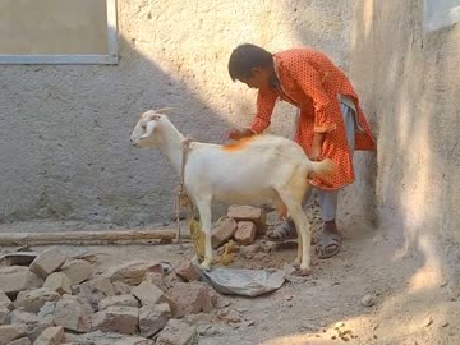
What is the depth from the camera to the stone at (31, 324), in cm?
380.1
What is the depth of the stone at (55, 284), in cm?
431.6
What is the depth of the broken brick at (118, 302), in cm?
404.3
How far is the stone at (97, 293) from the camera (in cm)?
432.4
